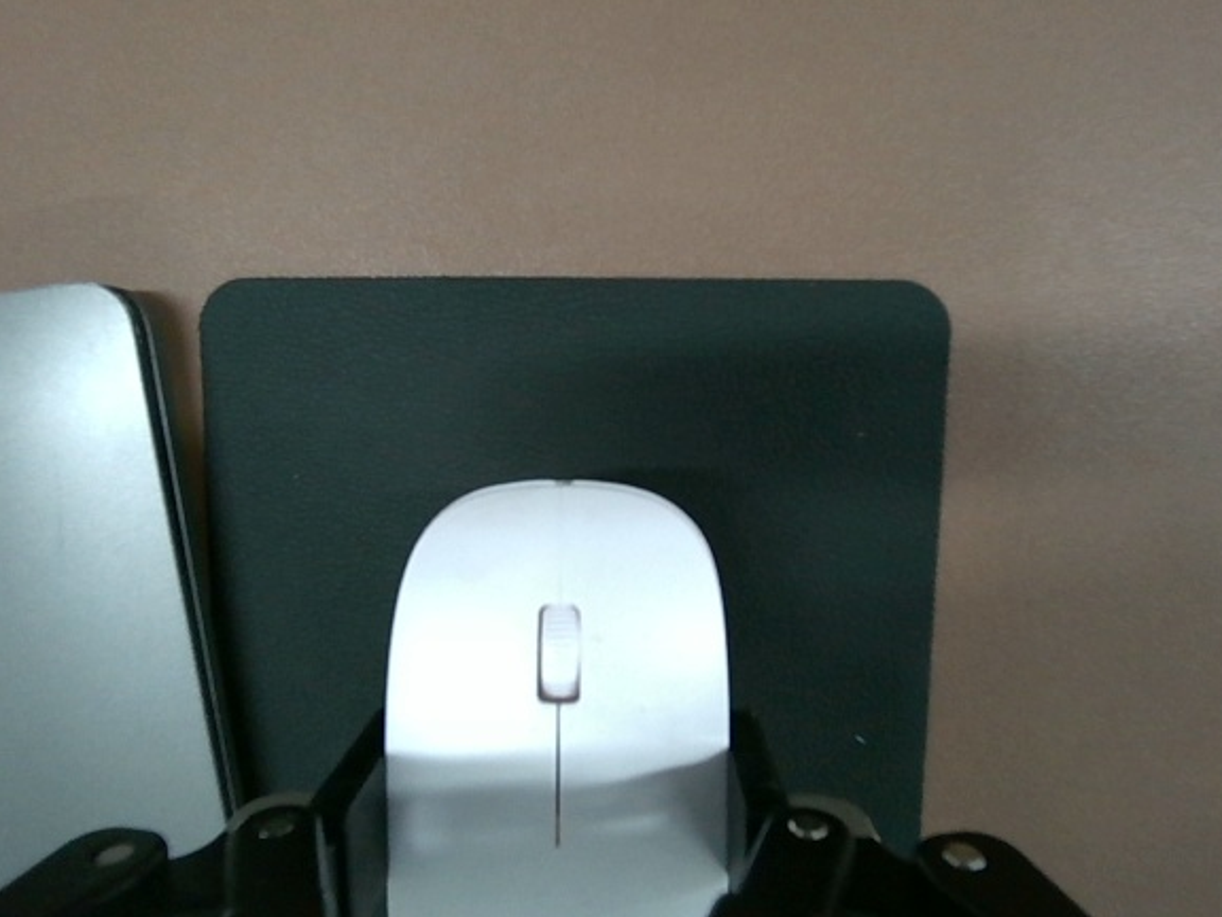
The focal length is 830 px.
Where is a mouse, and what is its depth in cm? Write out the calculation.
Pixel: (561, 589)
Edge pixels: (387, 723), (730, 723)
Span in the image = 730 - 387 = 343 px
Actual span ≈ 5.6 cm
Depth = focal length × actual span / span in the image = 830 × 5.6 / 343 = 13.6 cm
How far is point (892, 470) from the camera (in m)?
0.178
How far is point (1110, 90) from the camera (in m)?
0.169
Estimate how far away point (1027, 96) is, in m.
0.170
